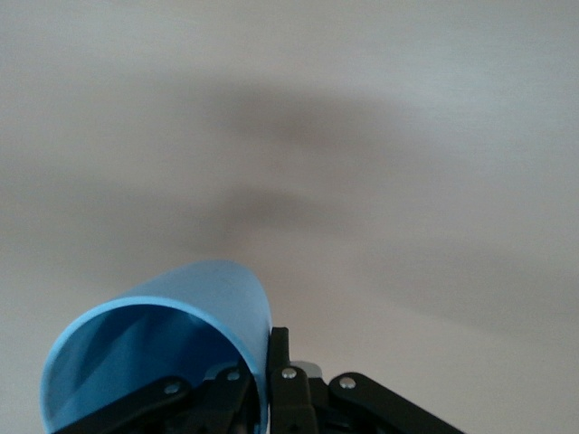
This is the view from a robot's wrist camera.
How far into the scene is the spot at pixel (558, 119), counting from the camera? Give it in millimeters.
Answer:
Somewhere near 258 mm.
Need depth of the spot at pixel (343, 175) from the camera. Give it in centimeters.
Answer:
Somewhere near 31.2 cm.
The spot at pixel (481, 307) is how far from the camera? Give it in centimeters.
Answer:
Maybe 31.7 cm.
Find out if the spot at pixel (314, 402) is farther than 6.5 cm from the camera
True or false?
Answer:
true
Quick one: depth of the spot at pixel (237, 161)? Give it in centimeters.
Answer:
About 33.2 cm.
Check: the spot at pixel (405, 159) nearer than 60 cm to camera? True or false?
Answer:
true
